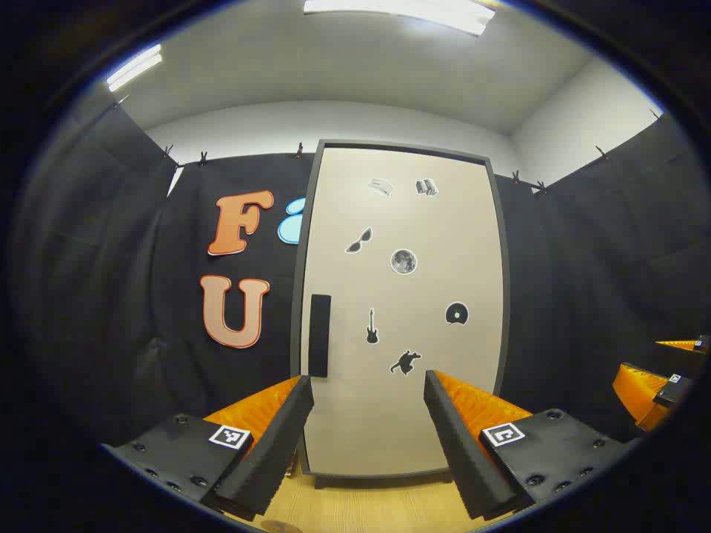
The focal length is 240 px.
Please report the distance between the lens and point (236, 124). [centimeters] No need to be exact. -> 153 centimeters
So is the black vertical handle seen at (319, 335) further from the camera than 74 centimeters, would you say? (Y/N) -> N
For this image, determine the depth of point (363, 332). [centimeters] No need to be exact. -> 35 centimeters
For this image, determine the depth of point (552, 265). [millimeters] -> 778 millimeters
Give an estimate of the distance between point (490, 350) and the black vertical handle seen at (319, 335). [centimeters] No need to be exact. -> 28 centimeters
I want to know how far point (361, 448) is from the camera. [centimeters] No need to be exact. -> 32 centimeters
